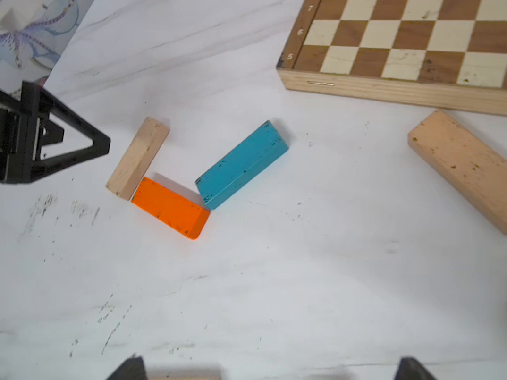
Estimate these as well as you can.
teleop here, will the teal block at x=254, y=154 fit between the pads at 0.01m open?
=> No.
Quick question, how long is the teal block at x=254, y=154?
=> 0.088m.
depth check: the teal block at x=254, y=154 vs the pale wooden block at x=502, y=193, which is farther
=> The teal block.
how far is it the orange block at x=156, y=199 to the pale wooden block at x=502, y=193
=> 0.283m.
